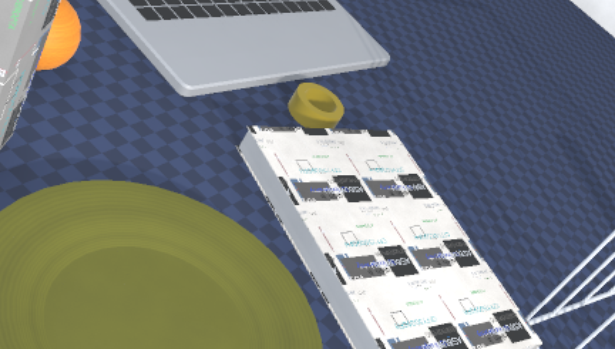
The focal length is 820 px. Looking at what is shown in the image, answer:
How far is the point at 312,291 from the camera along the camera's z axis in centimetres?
60.0

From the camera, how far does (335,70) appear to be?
32.96 inches

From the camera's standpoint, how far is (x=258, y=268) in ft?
1.876

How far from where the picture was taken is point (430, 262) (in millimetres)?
652

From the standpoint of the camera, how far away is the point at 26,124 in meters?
0.588

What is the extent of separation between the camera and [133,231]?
551 mm

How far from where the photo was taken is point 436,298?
0.623 m

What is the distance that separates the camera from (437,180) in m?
0.795

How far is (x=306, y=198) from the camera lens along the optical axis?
25.04 inches
